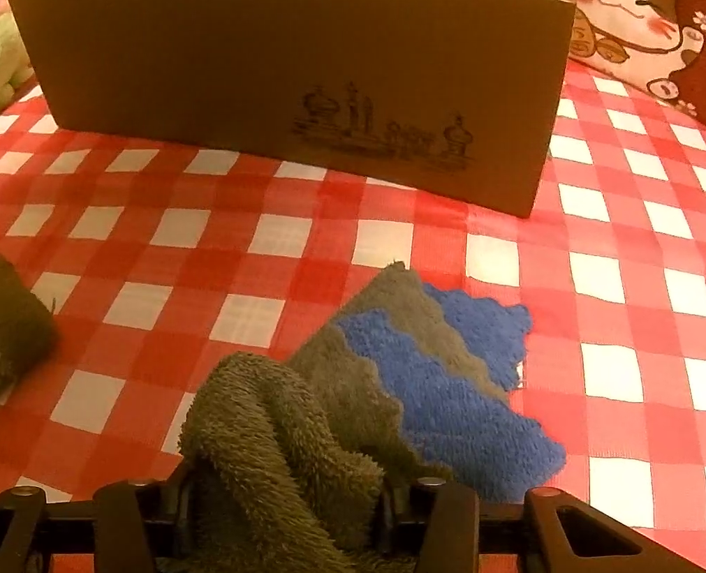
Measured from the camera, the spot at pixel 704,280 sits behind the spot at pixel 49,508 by 0.161 m.
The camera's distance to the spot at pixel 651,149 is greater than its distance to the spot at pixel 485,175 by 0.061 m.
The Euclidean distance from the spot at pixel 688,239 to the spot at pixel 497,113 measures 0.140 m.
